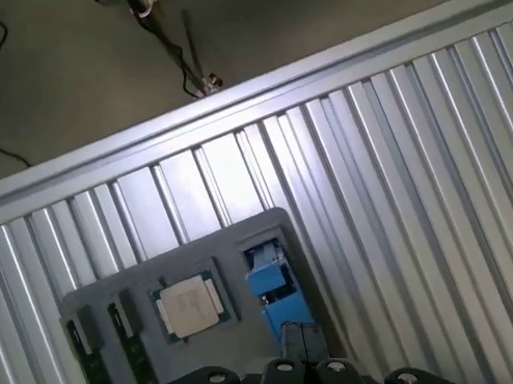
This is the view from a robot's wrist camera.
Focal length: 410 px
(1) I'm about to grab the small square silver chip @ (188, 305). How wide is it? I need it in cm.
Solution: Roughly 5.0 centimetres
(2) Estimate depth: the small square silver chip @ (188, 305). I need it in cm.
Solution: Roughly 32.5 centimetres
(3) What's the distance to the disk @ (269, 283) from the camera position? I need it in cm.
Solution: Roughly 18.7 centimetres
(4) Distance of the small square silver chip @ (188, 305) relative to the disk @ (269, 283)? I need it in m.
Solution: Roughly 0.161 metres
